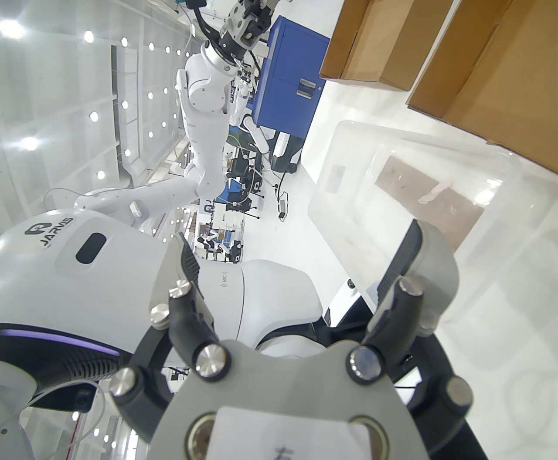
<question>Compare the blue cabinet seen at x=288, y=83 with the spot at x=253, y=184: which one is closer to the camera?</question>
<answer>The blue cabinet seen at x=288, y=83</answer>
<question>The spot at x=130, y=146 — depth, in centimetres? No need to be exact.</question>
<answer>About 469 centimetres</answer>
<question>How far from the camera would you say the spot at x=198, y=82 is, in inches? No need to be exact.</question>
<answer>About 16 inches</answer>
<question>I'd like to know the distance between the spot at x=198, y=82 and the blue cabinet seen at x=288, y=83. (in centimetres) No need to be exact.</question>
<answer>About 108 centimetres</answer>
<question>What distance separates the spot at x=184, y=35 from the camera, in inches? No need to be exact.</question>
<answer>About 219 inches</answer>
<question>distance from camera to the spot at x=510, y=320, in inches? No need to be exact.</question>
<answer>About 8 inches</answer>
